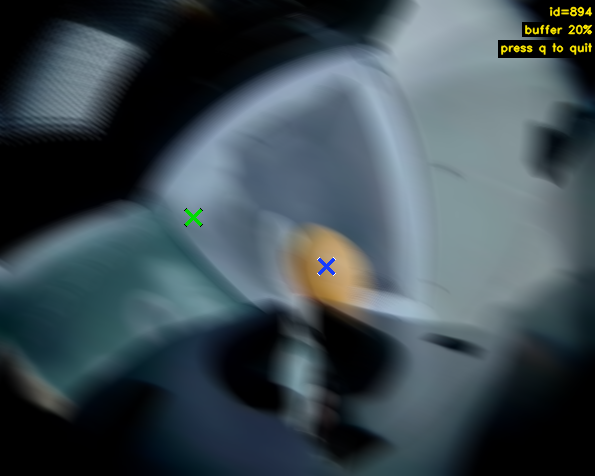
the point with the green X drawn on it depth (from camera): 12 cm
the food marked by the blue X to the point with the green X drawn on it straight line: 14 cm
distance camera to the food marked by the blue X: 11 cm
